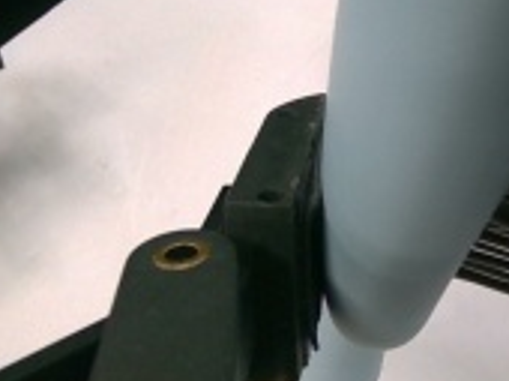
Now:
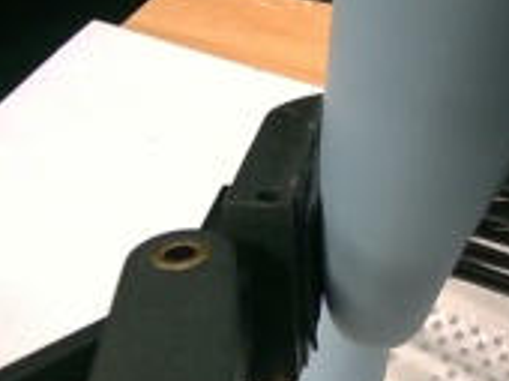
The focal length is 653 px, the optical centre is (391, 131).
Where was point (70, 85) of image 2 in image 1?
out of view
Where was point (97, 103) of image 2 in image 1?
out of view
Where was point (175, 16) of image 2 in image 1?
out of view
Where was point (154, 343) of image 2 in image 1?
on the gripper
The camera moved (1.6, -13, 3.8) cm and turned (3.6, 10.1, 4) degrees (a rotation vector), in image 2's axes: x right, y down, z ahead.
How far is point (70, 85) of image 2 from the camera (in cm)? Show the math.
In image 1: out of view, so can't triangulate
Depth ≈ 51.2 cm
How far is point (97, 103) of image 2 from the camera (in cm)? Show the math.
In image 1: out of view, so can't triangulate
Depth ≈ 48.9 cm
